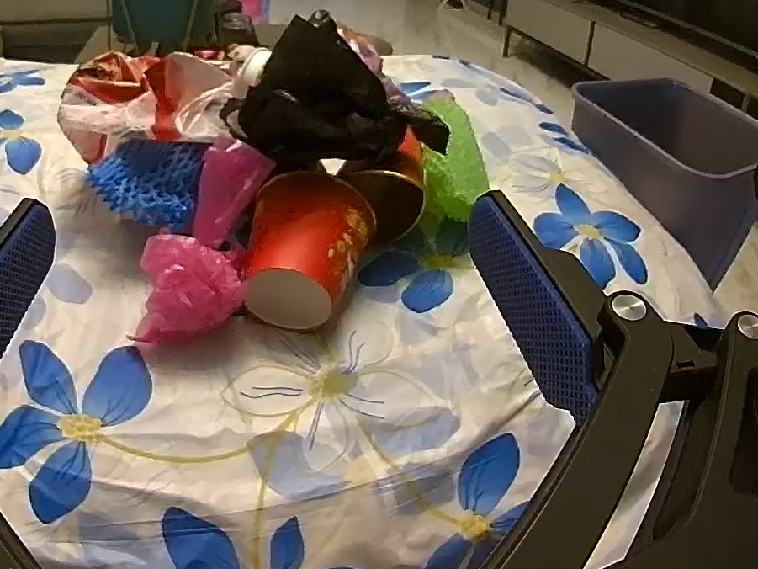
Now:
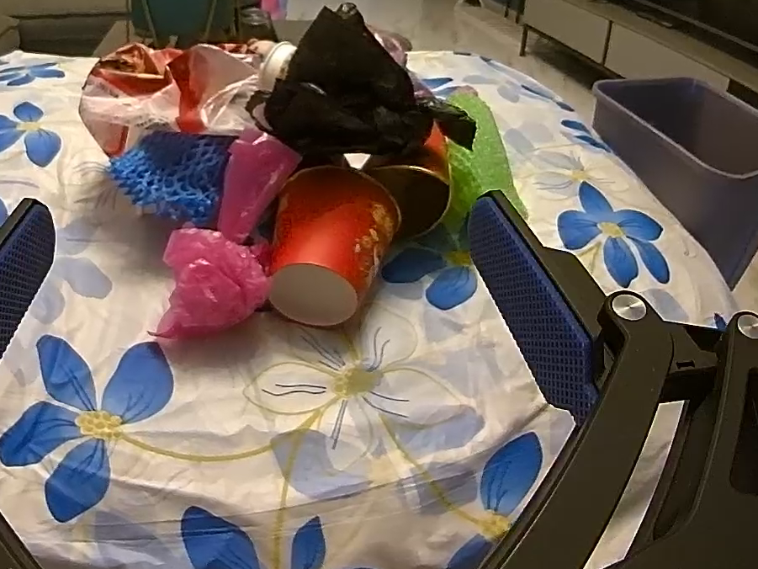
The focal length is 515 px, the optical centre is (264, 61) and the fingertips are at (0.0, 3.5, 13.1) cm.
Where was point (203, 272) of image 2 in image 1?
[178, 277]
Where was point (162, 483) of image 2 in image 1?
[143, 484]
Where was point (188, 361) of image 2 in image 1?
[167, 365]
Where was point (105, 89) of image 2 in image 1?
[83, 97]
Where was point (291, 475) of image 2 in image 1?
[268, 476]
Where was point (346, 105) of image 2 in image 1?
[320, 112]
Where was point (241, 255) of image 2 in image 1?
[216, 260]
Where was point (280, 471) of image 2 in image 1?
[258, 473]
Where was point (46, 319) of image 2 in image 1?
[28, 324]
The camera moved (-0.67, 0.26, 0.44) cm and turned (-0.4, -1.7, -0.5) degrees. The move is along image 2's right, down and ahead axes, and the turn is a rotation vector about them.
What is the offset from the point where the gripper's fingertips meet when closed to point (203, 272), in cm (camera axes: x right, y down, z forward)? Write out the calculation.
Match in image 1: (178, 277)
Lens distortion: too large to triangulate
Depth by eye ≈ 24.5 cm
Right of the camera ≈ -3.1 cm
Down from the camera ≈ 10.7 cm
Offset = (right, down, depth) − fingertips = (-3.1, 10.7, 24.5) − (0.0, 3.5, 13.1) = (-3.1, 7.2, 11.4) cm
Would closing now pinch that exact spot? no
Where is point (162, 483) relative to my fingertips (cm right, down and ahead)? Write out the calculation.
Match in image 1: (143, 484)
Lens distortion: too large to triangulate
Depth by eye ≈ 16.8 cm
Right of the camera ≈ -4.5 cm
Down from the camera ≈ 18.8 cm
Offset = (right, down, depth) − fingertips = (-4.5, 18.8, 16.8) − (0.0, 3.5, 13.1) = (-4.5, 15.3, 3.7) cm
Would closing now pinch that exact spot? no
